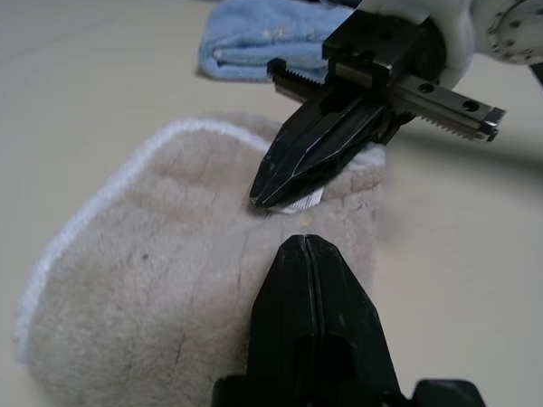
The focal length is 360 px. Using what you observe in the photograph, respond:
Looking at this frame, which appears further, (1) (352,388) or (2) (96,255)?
(2) (96,255)

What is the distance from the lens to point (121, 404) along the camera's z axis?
10.6 cm

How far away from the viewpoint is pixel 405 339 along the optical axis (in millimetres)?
166

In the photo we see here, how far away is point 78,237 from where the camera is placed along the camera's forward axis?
0.124 meters

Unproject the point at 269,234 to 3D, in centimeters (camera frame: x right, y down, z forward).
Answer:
(-0.1, 1.2, 13.4)

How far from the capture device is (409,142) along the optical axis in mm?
299

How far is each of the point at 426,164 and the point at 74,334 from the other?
0.256 meters

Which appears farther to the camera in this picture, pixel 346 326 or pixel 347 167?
pixel 347 167

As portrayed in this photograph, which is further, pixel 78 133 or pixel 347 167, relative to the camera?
pixel 78 133

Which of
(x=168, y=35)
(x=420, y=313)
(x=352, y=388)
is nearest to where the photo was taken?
(x=352, y=388)

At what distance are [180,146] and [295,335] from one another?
130mm

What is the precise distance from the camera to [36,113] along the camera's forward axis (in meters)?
0.307

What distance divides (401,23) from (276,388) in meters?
0.175

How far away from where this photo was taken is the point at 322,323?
0.078 metres

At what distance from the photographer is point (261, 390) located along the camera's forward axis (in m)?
0.060

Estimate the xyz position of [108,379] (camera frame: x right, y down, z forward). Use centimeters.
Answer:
(-4.9, 5.3, 10.4)

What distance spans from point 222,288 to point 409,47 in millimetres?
135

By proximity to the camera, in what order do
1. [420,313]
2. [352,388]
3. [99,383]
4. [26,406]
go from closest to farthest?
[352,388]
[99,383]
[26,406]
[420,313]

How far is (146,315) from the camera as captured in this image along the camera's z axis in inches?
4.29

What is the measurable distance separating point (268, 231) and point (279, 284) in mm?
46

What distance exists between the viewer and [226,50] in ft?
1.245

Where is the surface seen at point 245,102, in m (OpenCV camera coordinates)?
(-0.024, -0.095, 0.341)

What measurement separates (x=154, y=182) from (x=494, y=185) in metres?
0.238
